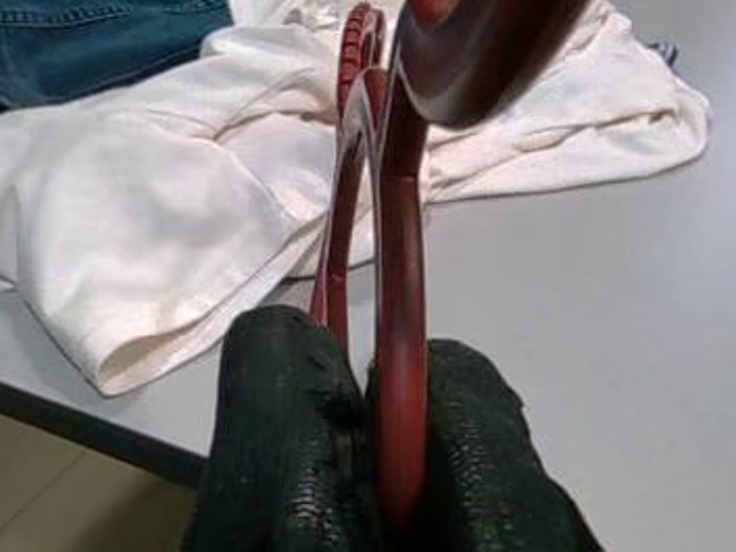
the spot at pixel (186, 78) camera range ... 33.7cm.
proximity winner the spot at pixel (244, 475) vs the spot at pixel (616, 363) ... The spot at pixel (244, 475).
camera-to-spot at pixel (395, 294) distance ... 7.1cm.
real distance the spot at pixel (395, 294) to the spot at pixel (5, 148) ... 30.4cm.
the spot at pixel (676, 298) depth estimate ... 30.9cm.
